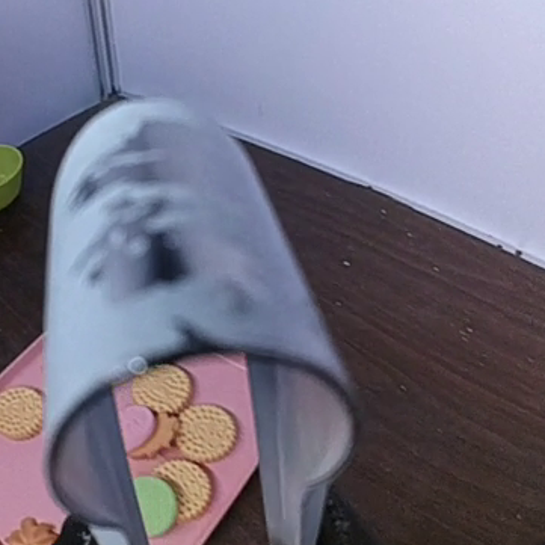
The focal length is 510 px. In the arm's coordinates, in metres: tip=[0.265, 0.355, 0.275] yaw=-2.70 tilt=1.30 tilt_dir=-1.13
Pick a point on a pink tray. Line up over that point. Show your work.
Pink tray: at (15, 486)
Where the gripper would land: (215, 511)
Offset right in the picture ~ -0.159 m
Offset up in the picture ~ 0.108 m
Picture right, in the arm's axes = (cos(yaw), sin(yaw)) = (cos(-2.70), sin(-2.70)) = (-0.904, -0.427)
Picture up, in the arm's axes = (-sin(yaw), cos(yaw)) = (0.427, -0.904)
Move = offset right * picture right + offset up * picture up = -0.159 * (-0.904, -0.427) + 0.108 * (0.427, -0.904) = (0.190, -0.030) m
Target = tip + move = (0.265, 0.355) + (0.190, -0.030) = (0.455, 0.325) m
Distance to move = sqrt(0.190**2 + (-0.030)**2) = 0.192 m
Lined up already (within 0.02 m)? 0.192 >= 0.02, so no
